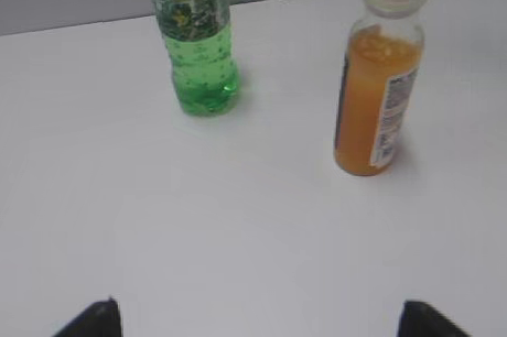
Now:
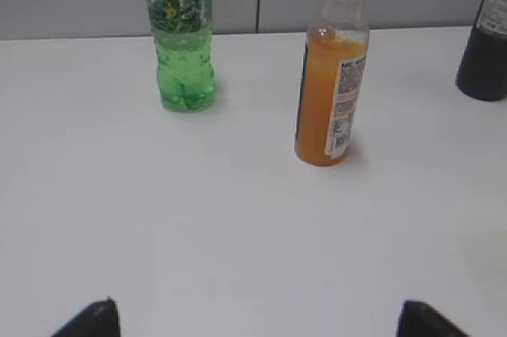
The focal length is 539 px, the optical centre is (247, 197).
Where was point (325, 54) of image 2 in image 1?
[370, 68]
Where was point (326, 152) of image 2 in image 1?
[371, 163]
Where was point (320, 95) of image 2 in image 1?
[363, 111]
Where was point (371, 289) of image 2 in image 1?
hidden
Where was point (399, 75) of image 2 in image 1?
[451, 41]
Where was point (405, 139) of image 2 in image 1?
[461, 130]
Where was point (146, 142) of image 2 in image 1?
[168, 160]
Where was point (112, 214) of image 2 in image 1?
[141, 257]
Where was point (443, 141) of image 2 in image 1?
[506, 129]
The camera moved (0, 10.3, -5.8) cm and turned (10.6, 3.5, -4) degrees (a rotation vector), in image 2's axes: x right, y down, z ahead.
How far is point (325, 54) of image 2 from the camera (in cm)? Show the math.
Same point in image 1: (370, 68)
Lens distortion: small
With the camera's turn undone = (370, 68) rotated by (-10.6, -3.5, 4) degrees = (338, 178)
Disparity in y = 178 − 54 = 124 px
Pixels from centre = 178 − 197 = -19 px
Depth = (focal length × move down − pixels from centre × move ahead) / disparity = (539 × 10.3 − (-19) × (-5.8)) / 124 = (5551.7 − 110.2) / 124 = 5441.5 / 124 = 43.9 cm
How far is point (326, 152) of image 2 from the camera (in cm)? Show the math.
Same point in image 1: (371, 163)
Lens distortion: small
With the camera's turn undone = (371, 163) rotated by (-10.6, -3.5, 4) degrees = (336, 270)
Disparity in y = 270 − 152 = 118 px
Pixels from centre = 270 − 197 = 73 px
Depth = (focal length × move down − pixels from centre × move ahead) / disparity = (539 × 10.3 − 73 × (-5.8)) / 118 = (5551.7 − (-423.4)) / 118 = 5975.1 / 118 = 50.6 cm
